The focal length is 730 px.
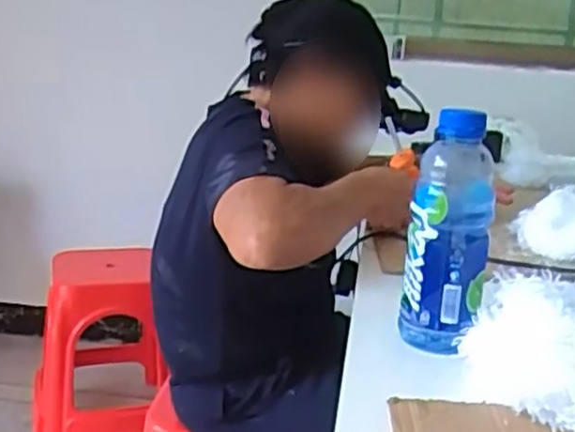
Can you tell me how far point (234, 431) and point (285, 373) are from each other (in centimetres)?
11.0

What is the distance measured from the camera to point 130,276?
1933 mm

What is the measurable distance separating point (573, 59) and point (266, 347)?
74.09 inches

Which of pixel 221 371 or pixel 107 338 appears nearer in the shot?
pixel 221 371

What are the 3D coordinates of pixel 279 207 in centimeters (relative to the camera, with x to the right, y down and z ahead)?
(-0.8, -1.0, 82.5)

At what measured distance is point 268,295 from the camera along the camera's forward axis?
0.989m

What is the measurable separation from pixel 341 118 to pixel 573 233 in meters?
0.419

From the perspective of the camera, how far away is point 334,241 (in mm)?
881

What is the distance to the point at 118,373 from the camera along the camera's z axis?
2.379 meters

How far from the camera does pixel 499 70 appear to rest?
235.3 centimetres

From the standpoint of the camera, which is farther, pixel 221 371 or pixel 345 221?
pixel 221 371

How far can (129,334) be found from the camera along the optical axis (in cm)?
267.2

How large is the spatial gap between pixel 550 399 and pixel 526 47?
2.303 metres

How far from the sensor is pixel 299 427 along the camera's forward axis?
1041 mm

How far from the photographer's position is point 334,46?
1129mm

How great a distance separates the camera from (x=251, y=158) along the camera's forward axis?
915 millimetres

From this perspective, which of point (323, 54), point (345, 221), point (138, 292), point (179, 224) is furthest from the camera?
point (138, 292)

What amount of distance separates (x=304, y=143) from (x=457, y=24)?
1699 millimetres

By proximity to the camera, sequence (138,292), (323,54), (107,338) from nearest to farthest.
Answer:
(323,54) → (138,292) → (107,338)

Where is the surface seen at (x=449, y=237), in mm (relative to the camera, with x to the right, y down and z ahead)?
(140, 18, 626)

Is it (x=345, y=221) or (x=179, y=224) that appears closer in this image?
(x=345, y=221)

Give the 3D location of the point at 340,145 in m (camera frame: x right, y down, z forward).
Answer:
(0.088, -0.119, 1.222)

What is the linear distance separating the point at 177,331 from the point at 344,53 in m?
0.495
